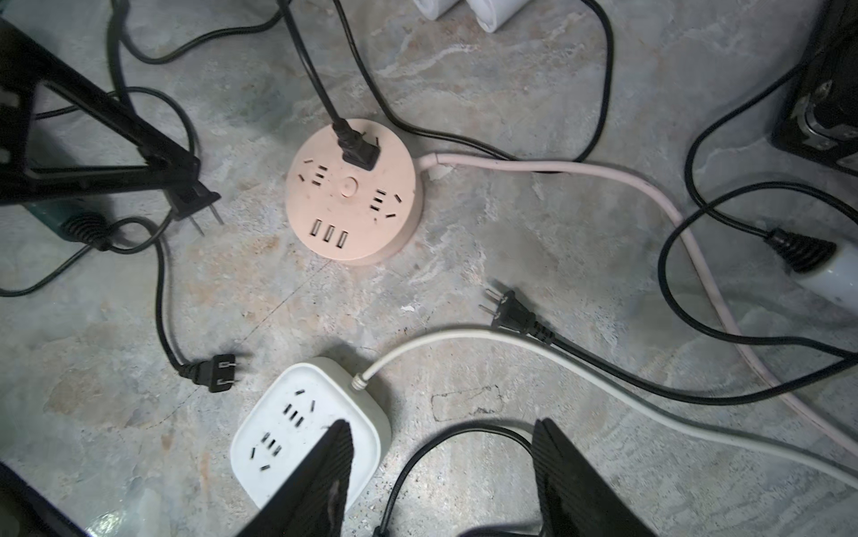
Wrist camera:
Should a hand pushing the black two-prong plug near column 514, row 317 toward the gripper rest on its right side, camera's view? Answer in JSON. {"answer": "yes"}
Quick one: tapping the black two-prong plug to move it nearer the round peach socket hub. left or right side, as seen in the image? Answer in JSON. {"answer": "right"}
If a level laser beam moves downward across the image from its top, which of the round peach socket hub or the black two-prong plug does it cross first? Answer in JSON. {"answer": "the round peach socket hub"}
